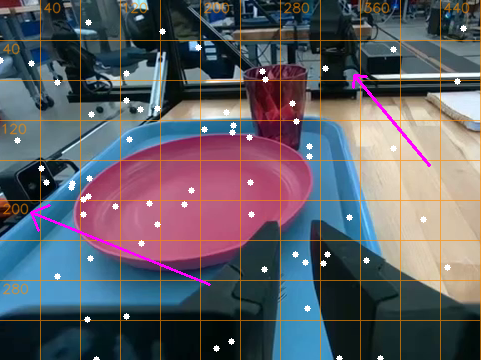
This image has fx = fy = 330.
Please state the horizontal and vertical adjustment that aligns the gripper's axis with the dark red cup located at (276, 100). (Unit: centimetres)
left by 0.5 cm and up by 0.5 cm
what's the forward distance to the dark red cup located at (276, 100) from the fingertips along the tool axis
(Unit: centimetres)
33.5 cm
